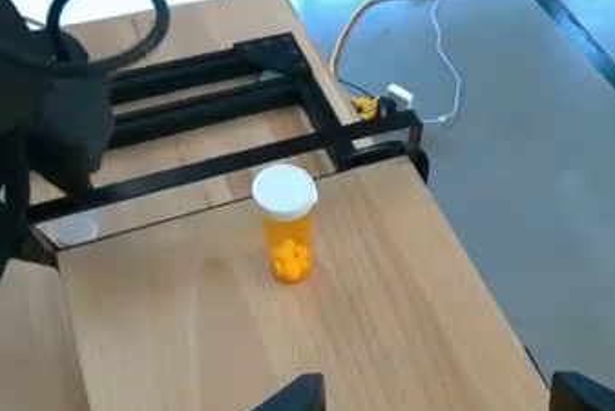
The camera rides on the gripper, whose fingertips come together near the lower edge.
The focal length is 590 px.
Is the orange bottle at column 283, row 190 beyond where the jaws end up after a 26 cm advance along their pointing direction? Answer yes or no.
No.
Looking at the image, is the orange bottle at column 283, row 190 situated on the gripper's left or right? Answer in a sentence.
Relative to the gripper, the orange bottle at column 283, row 190 is on the left.
